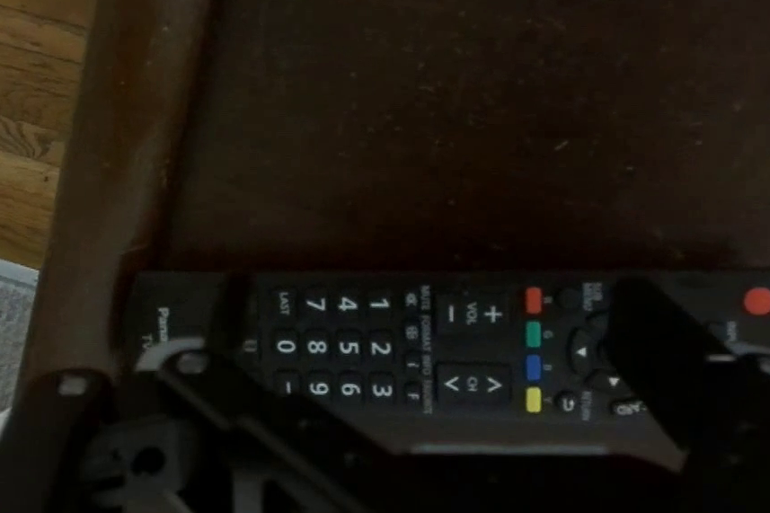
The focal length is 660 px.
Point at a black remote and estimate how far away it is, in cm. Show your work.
Pixel: (433, 346)
Opposite edges: (466, 273), (467, 420)
Size in pixels = sqrt((467 - 466)^2 + (420 - 273)^2) = 147 px
Actual size ≈ 4.8 cm
Distance = focal length * actual size / size in pixels = 660 * 4.8 / 147 = 21.6 cm
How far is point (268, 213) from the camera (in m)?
0.243
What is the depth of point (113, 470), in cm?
11.2
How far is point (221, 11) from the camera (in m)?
0.236
